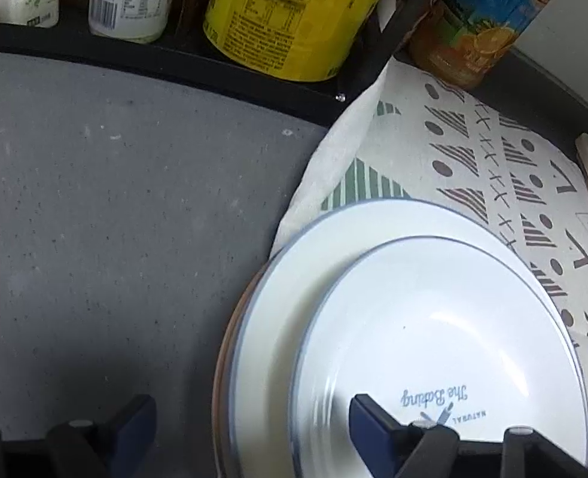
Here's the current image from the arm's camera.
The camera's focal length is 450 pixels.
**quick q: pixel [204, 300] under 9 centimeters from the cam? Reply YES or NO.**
NO

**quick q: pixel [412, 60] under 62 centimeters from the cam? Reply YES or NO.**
YES

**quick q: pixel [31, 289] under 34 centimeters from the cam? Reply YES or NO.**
YES

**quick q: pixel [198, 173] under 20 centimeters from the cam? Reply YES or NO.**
NO

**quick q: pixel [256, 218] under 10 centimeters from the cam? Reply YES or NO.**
NO

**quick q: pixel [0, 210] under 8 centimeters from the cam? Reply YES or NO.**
NO

